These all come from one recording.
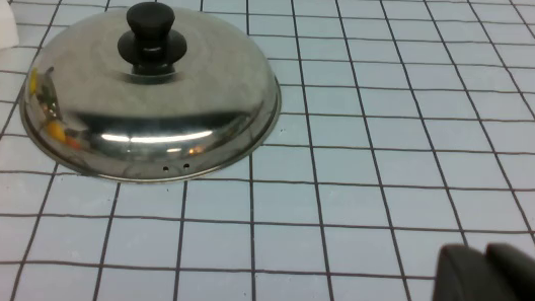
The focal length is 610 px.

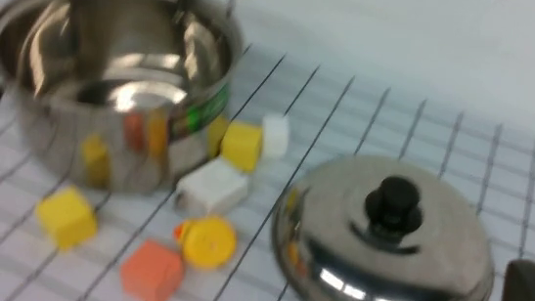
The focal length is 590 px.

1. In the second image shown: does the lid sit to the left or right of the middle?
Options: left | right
right
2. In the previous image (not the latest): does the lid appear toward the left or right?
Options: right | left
left
